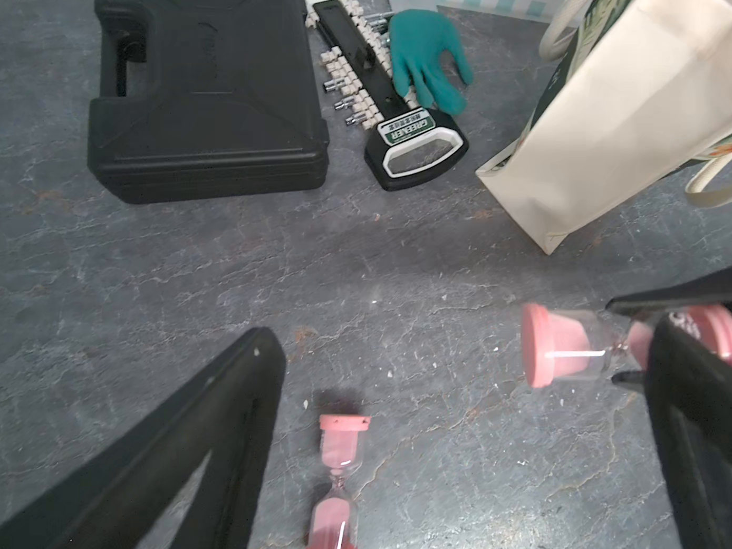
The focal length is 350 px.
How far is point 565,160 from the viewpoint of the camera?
0.30 metres

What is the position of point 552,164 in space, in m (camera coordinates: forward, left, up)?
(0.313, -0.180, 0.100)

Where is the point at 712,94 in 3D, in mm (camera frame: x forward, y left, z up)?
(189, -220, 107)

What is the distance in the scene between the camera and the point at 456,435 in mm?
360

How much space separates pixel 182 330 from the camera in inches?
14.12

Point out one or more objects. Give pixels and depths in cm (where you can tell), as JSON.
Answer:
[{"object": "held hourglass", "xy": [566, 348]}, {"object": "cream canvas bag", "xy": [651, 98], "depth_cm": 22.1}]

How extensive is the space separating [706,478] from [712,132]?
0.790 ft

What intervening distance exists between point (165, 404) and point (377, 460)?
0.996 feet

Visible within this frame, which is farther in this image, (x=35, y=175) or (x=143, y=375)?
(x=35, y=175)

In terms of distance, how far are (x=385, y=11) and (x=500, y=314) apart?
0.43 metres

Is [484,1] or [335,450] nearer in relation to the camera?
[335,450]

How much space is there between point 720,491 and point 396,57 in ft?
1.58

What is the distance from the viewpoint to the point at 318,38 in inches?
18.45

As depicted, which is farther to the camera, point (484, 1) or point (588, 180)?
point (484, 1)

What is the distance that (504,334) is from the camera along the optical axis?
403mm

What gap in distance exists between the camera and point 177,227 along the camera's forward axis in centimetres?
39.3

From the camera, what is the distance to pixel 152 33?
0.35 metres

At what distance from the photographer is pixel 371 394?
36.4 cm
